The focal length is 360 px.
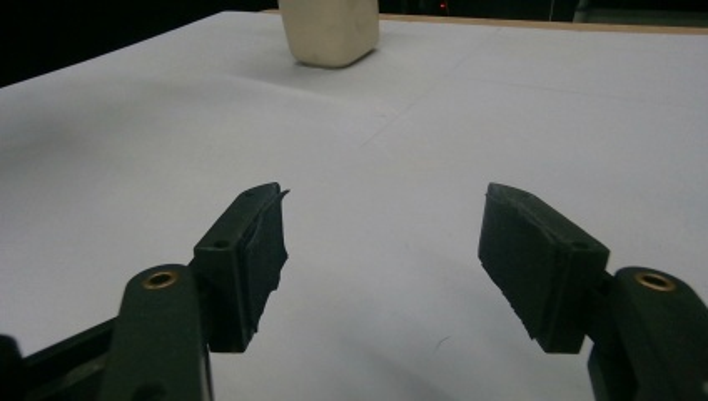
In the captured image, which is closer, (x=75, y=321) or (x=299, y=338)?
(x=299, y=338)

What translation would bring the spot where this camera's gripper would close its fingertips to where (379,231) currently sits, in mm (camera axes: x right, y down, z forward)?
(5, 7, 74)

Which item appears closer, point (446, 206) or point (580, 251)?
point (580, 251)

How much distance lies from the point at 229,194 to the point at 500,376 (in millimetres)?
177

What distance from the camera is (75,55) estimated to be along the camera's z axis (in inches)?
26.08

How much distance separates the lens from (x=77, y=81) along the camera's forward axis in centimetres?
44.3

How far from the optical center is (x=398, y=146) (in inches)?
9.65

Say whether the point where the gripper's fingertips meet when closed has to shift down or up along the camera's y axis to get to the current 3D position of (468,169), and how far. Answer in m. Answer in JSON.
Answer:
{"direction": "up", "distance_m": 0.027}

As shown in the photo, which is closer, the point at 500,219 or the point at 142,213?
the point at 500,219

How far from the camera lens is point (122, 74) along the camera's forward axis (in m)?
0.442

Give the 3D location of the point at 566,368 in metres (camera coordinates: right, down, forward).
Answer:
(0.075, 0.058, 0.126)

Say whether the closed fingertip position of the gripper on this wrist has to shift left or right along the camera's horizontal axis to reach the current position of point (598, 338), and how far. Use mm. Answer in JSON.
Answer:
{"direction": "right", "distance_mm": 39}

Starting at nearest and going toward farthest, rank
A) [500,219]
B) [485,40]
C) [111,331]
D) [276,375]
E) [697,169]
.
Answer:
[111,331], [500,219], [276,375], [697,169], [485,40]

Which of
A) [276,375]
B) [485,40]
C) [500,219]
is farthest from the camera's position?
[485,40]

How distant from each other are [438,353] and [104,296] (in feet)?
0.524

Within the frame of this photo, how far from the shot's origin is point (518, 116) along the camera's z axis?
25.5 cm

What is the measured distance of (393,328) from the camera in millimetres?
145

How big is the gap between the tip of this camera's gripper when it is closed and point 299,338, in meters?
0.065

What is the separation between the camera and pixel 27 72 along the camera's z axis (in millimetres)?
606

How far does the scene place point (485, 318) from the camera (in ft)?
0.471

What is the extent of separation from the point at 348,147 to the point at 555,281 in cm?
19.1

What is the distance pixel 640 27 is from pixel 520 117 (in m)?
0.294

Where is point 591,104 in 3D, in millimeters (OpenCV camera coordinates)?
(169, -69, 254)

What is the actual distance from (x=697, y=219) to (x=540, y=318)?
5.82 inches

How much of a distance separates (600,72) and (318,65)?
256 mm

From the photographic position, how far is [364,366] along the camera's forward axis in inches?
5.30

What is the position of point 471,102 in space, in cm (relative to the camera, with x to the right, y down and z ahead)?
(9.2, -7.6, 27.8)
